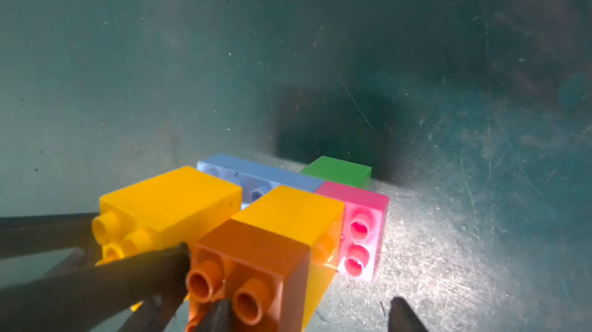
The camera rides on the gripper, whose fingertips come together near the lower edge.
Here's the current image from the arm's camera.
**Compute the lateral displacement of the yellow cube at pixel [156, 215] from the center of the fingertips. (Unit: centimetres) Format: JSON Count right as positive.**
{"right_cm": -5}

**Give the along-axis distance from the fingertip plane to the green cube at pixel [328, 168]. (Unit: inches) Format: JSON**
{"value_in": 3}

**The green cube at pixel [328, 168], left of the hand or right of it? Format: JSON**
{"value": "right"}

